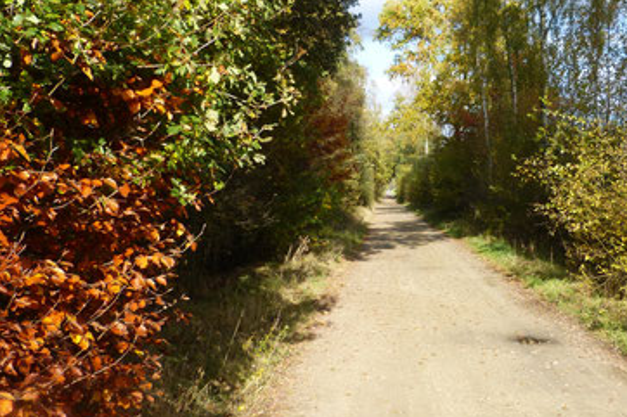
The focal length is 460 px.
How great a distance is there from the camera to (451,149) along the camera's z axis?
22870 mm

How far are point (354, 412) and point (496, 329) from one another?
329 centimetres

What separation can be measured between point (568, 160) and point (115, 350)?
33.4 ft

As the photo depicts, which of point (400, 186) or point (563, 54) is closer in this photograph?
point (563, 54)

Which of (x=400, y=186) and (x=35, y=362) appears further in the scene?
(x=400, y=186)

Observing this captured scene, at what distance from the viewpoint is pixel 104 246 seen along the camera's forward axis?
11.1 feet

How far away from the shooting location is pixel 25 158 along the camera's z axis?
286 cm

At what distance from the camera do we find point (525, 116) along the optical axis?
1367cm

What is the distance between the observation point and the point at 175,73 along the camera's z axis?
3.25 m

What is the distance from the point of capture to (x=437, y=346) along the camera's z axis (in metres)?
6.67

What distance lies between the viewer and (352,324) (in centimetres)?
811

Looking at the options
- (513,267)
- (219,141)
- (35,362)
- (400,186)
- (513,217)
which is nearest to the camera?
(35,362)

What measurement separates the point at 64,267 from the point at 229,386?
10.9 ft

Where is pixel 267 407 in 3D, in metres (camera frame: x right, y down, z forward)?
(-0.47, 2.28, 5.48)

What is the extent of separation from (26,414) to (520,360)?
5460 millimetres

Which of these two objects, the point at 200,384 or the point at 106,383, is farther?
the point at 200,384

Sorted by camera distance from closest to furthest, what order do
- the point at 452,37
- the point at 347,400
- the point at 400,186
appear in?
1. the point at 347,400
2. the point at 452,37
3. the point at 400,186

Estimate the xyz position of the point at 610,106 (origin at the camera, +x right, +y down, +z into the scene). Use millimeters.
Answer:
(7540, -2602, 10370)

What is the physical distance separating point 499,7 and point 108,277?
16138mm

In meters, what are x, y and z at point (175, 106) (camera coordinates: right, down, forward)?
(-0.92, -0.72, 3.41)

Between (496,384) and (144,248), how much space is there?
13.9ft

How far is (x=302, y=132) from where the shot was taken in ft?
32.7

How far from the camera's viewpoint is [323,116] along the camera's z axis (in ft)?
41.2
